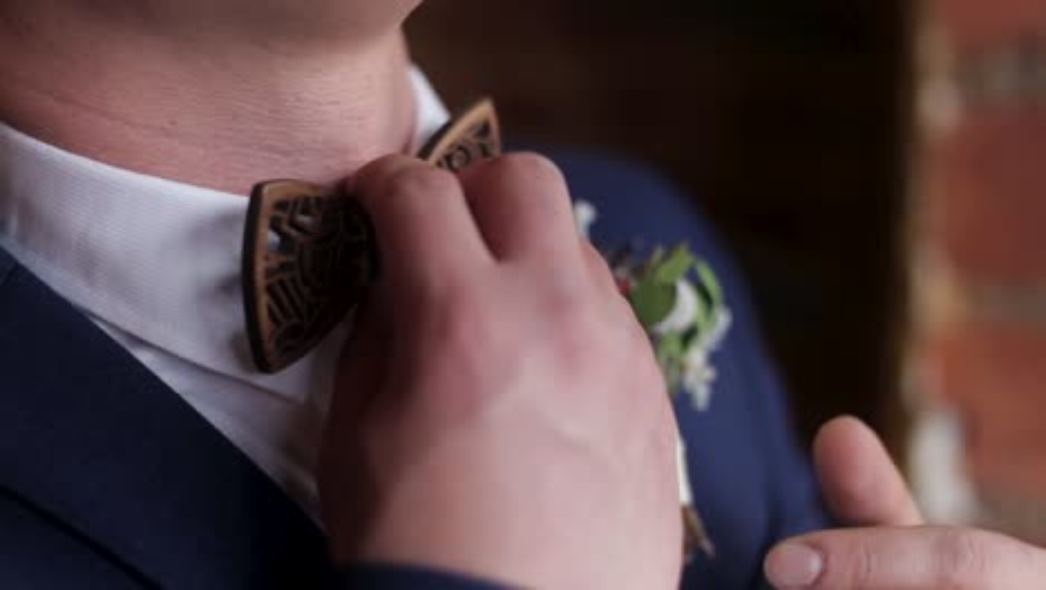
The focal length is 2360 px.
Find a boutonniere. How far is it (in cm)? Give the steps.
Location: (673, 331)
Opposite edges: (593, 206), (714, 550)
Apparent size = sqrt((714 - 593)^2 + (550 - 206)^2) = 365 px
Physical size: about 10.5 cm
Distance from the camera = focal length * physical size / apparent size = 2360 * 10.5 / 365 = 67.9 cm
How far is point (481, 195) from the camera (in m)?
0.571
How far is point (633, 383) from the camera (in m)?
0.565
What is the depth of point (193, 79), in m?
0.581
